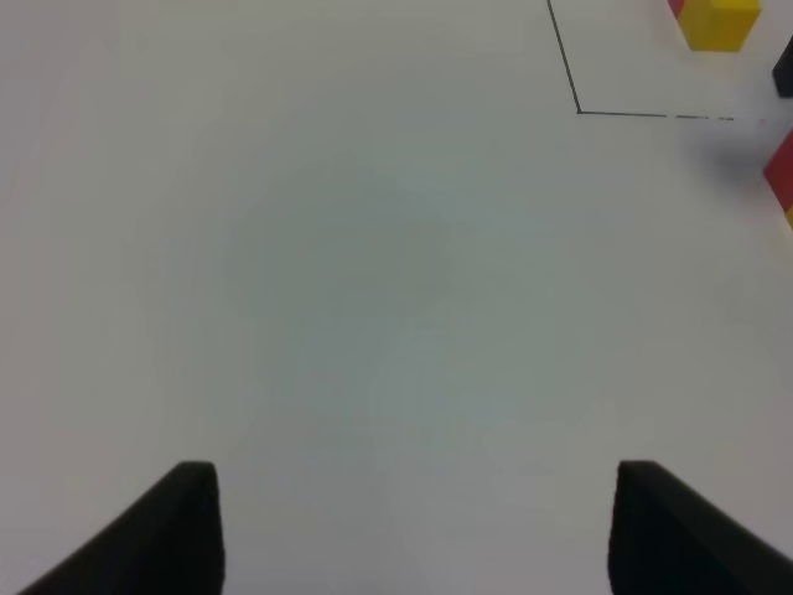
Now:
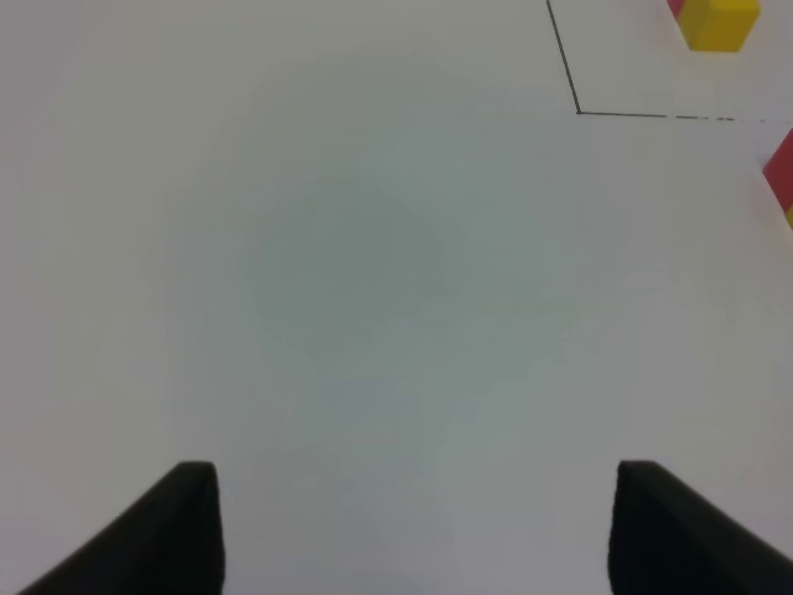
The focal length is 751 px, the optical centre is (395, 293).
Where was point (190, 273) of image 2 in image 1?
[189, 272]
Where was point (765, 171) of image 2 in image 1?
[765, 172]
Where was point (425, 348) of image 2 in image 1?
[425, 348]
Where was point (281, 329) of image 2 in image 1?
[281, 328]
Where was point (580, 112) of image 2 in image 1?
[580, 111]
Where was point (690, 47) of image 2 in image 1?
[691, 47]
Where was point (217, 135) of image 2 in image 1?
[216, 133]
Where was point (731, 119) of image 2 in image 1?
[731, 119]
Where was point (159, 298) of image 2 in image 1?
[157, 296]
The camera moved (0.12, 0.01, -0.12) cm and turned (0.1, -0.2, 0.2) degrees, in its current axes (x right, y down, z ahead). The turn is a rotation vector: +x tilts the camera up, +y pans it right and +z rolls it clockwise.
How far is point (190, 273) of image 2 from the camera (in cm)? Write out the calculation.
Match in image 1: (189, 272)
Lens distortion: small
Corrected for the turn = (189, 272) rotated by (-0.1, 0.2, -0.2) degrees = (192, 274)
Shift in x = 192 - 190 = 2 px, too small to triangulate
Estimated depth ~ 38.2 cm
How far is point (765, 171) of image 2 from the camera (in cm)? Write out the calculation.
Match in image 1: (765, 172)
Lens distortion: small
Corrected for the turn = (765, 172) rotated by (-0.1, 0.2, -0.2) degrees = (768, 172)
Shift in x = 768 - 765 = 3 px, too small to triangulate
Estimated depth ~ 45.2 cm
